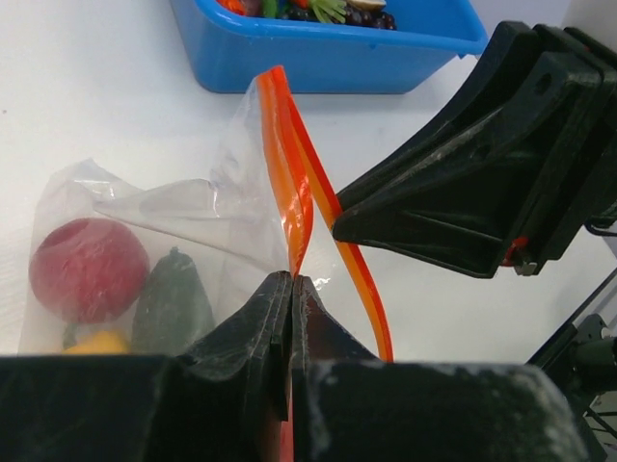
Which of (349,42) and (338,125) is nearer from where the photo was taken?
(349,42)

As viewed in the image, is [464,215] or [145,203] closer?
[464,215]

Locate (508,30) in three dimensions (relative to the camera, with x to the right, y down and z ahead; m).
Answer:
(0.086, -0.086, 0.180)

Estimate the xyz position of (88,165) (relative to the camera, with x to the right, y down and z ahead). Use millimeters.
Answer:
(-203, -61, 383)

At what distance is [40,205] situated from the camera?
0.35 metres

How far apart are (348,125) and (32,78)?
0.35m

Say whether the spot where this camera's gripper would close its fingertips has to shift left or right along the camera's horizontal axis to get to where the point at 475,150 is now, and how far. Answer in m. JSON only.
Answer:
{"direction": "right", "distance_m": 0.074}

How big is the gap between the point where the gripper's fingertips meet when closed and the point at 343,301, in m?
0.30

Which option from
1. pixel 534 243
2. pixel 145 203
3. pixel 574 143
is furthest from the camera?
pixel 145 203

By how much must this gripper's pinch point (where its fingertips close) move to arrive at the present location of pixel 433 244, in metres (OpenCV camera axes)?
(0.067, -0.011, 0.057)

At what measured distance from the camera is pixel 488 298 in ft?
1.74

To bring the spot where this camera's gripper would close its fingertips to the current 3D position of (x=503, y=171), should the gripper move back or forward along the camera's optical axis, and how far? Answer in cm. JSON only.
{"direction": "forward", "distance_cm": 2.4}

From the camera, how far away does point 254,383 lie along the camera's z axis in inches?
2.54

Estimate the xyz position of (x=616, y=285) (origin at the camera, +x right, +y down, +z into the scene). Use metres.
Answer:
(0.482, 0.085, 0.649)

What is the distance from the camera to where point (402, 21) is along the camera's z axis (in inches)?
25.71

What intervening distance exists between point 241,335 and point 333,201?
0.13 metres

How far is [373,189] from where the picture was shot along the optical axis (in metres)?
0.21

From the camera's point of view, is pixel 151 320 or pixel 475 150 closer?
pixel 475 150

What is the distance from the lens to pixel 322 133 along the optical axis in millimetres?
525

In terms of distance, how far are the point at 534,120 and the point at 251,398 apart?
0.14 m

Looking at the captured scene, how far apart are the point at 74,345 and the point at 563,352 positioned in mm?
556

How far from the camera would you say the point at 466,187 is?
0.18 meters

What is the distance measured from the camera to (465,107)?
0.19 m

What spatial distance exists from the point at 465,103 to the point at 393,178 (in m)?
0.05

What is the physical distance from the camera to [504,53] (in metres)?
0.18

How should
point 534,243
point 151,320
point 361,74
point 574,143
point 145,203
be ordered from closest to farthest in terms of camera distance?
point 574,143
point 534,243
point 151,320
point 145,203
point 361,74

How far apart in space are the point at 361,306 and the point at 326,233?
0.289 feet
